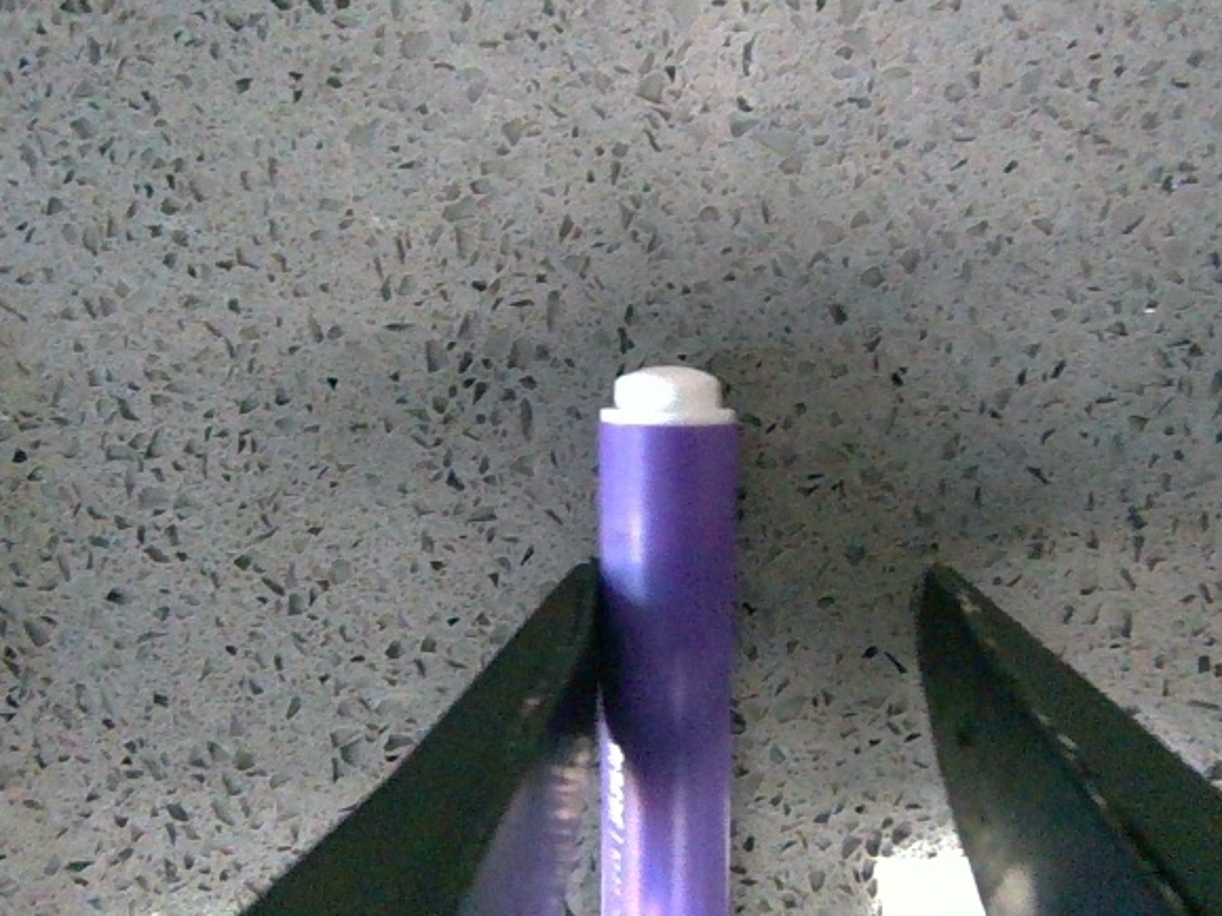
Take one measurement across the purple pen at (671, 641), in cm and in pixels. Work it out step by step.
Real span ~ 1.4 cm
Edge pixels: (606, 641), (733, 641)
Span in the image = 733 - 606 = 127 px
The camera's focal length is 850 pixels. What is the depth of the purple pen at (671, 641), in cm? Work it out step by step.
Distance from the camera = focal length * real span / span in the image = 850 * 1.4 / 127 = 9.4 cm
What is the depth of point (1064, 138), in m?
0.100
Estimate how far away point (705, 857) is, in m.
0.094
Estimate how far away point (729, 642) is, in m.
0.095
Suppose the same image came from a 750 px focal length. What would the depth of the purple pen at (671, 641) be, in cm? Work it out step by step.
Distance from the camera = focal length * real span / span in the image = 750 * 1.4 / 127 = 8.3 cm
